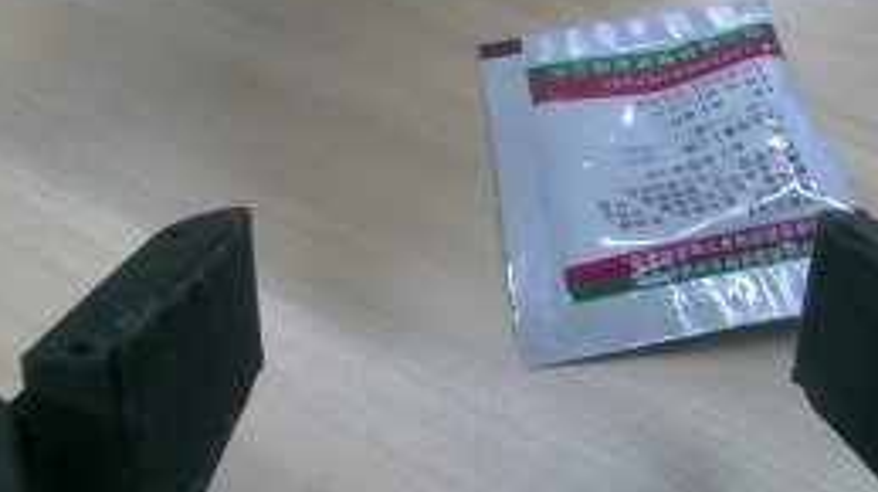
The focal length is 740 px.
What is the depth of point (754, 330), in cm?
13.8
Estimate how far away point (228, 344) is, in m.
0.084
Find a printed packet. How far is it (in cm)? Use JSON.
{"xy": [669, 171], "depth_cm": 15.0}
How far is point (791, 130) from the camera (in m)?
0.146
